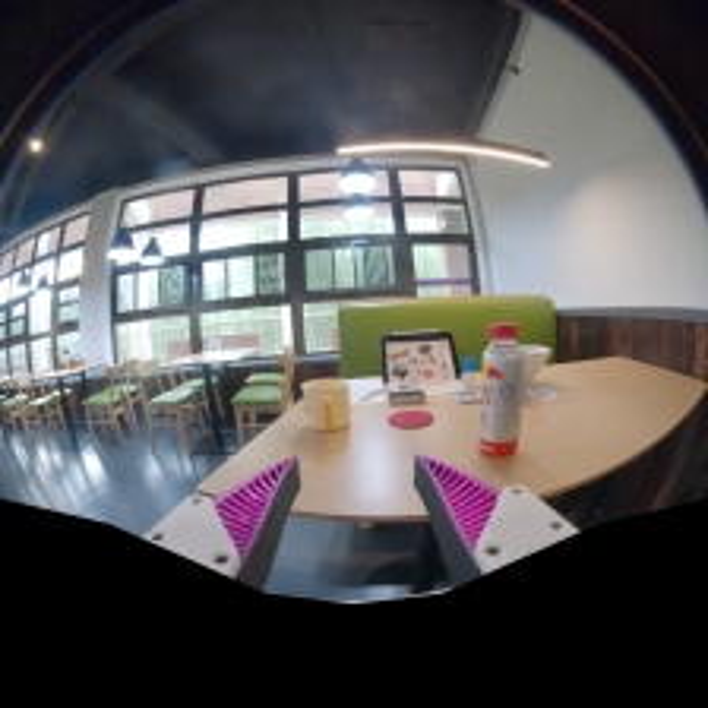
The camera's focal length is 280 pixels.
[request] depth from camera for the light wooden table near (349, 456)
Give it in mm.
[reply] 396mm.
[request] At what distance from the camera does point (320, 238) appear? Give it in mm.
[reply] 2920mm.
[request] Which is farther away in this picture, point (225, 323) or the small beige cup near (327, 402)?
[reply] Point (225, 323).
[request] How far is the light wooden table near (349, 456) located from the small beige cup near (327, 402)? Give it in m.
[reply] 0.119m.
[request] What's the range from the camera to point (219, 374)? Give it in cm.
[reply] 265.1cm.
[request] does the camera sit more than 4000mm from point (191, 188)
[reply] No.
